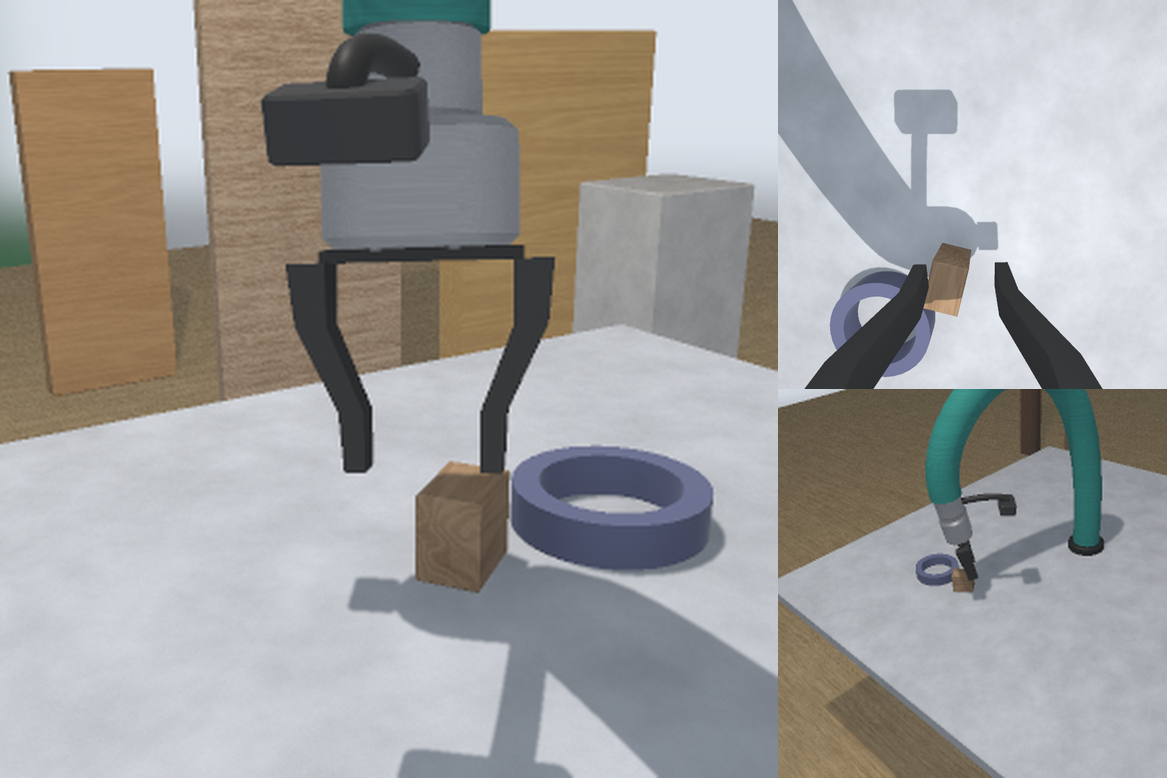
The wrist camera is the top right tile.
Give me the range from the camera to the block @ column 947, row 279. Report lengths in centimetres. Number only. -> 17.1
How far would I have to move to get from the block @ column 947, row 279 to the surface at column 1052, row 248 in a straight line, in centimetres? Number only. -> 11.5
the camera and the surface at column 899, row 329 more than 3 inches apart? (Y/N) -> Y
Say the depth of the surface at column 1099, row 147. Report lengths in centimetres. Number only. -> 19.8
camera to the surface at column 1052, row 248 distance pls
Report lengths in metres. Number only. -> 0.211
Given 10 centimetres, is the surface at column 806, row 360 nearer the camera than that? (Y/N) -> N
